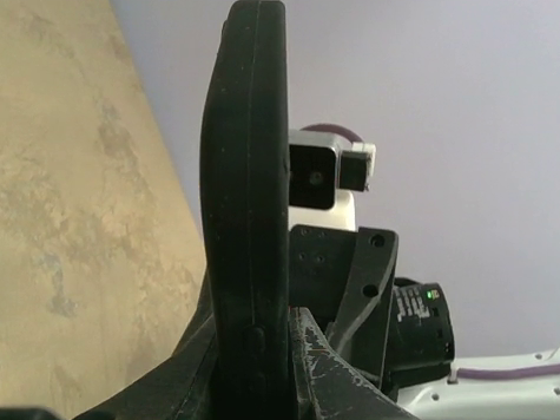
Q: Of the surface at <512, 215> and the surface at <244, 269>, which one is farther from the camera?
Options: the surface at <512, 215> | the surface at <244, 269>
A: the surface at <512, 215>
Q: The phone at <243, 145> closer than 0.05 metres to the lens?
Options: Yes | No
A: No
Q: What's the camera's distance to the surface at <211, 161>?
Options: 0.073 metres | 0.036 metres | 0.017 metres
A: 0.073 metres
